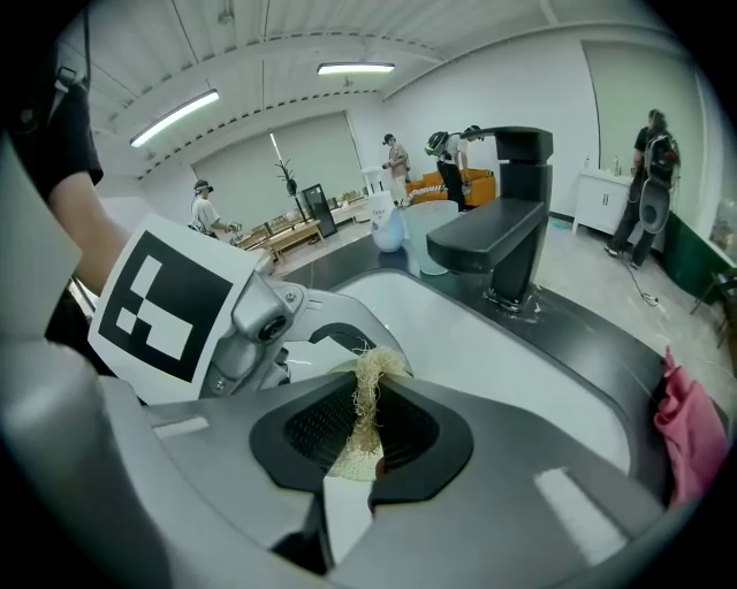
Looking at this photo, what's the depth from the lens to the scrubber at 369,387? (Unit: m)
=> 0.09 metres.
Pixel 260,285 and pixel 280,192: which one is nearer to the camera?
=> Pixel 260,285.
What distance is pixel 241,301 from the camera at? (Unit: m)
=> 0.07 metres.
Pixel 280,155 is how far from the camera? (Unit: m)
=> 2.88 metres.
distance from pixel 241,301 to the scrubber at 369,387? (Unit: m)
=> 0.08 metres.
